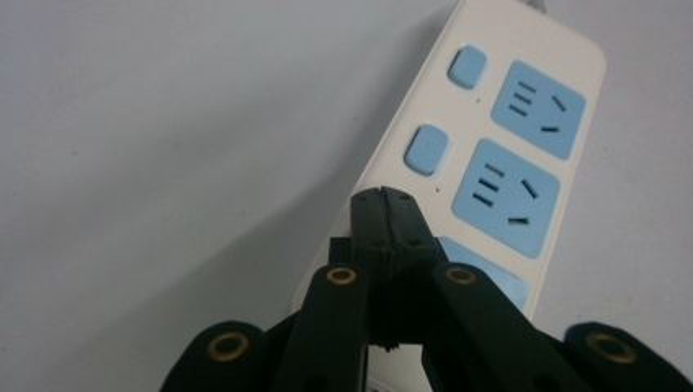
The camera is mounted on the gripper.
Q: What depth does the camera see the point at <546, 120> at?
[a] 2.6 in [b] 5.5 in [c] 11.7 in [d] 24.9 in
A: b
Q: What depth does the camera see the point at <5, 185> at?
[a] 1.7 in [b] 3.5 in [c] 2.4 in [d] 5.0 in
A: d
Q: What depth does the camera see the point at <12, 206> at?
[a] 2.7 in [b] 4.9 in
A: b
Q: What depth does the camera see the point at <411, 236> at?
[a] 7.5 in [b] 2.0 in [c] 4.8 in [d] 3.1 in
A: d
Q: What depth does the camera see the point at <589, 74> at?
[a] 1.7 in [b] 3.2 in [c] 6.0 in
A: c
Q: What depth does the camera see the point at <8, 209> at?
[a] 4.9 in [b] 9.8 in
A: a
